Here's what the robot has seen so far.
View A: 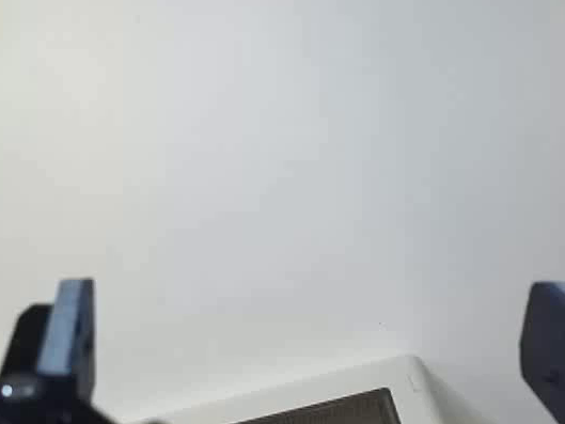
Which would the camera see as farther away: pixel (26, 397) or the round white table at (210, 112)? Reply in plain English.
The round white table at (210, 112) is the more distant one.

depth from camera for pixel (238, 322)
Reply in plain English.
I'd estimate 89 cm.

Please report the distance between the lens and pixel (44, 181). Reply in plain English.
80 cm from the camera.

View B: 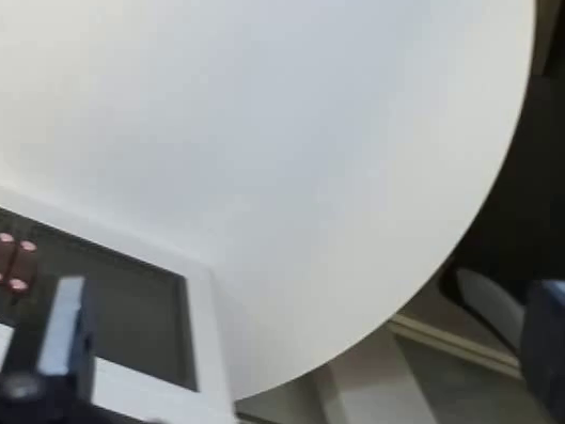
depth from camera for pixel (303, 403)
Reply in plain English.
Estimated at 123 cm.

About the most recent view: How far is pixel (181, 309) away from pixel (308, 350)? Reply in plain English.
Roughly 26 cm in a straight line.

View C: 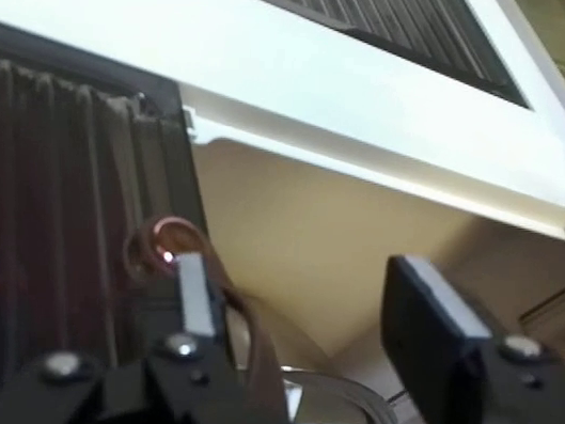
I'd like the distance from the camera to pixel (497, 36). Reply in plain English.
Pixel (497, 36) sits about 41 cm away.

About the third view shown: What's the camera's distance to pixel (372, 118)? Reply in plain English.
That's 27 cm.

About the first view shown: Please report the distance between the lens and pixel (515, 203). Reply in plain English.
85 cm from the camera.

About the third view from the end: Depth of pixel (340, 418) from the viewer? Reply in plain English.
The depth is 83 cm.

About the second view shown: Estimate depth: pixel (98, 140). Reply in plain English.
85 cm from the camera.

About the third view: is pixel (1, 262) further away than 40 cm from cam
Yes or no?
no

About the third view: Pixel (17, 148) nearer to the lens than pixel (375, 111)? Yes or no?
yes

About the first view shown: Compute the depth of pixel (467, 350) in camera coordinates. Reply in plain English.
92 cm from the camera.

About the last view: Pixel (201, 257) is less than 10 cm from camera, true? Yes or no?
no

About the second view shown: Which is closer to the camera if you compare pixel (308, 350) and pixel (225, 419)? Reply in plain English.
Pixel (225, 419), I think.

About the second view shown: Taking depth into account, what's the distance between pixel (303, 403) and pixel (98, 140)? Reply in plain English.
Somewhere around 58 cm.

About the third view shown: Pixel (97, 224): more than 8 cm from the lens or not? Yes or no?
yes

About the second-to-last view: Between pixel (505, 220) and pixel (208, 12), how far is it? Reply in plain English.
Best guess: 63 cm.

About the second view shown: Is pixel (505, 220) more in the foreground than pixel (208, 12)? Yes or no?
no

